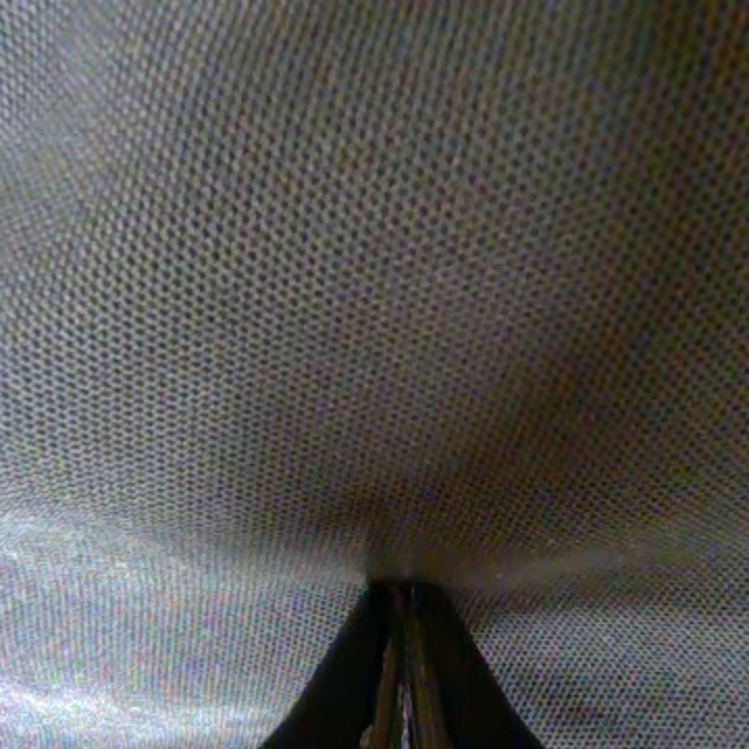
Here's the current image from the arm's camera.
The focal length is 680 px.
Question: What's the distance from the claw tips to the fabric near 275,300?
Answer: roughly 4.8 centimeters

